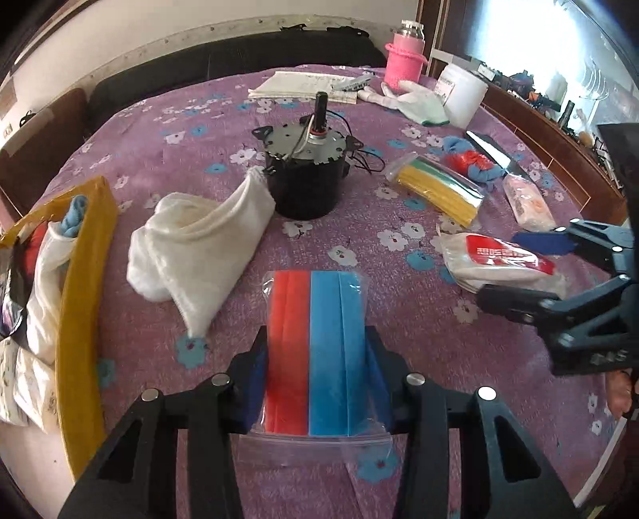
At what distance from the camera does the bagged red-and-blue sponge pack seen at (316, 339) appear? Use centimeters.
Its depth is about 10.5 cm.
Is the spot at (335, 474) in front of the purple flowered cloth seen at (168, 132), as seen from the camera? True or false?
true
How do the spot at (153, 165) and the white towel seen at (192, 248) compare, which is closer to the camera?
The white towel seen at (192, 248) is closest.
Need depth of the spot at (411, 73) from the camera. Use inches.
The camera is 14.6 in from the spot at (411, 73).
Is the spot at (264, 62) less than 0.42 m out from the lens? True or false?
false
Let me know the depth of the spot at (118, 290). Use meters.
Roughly 0.133 m.
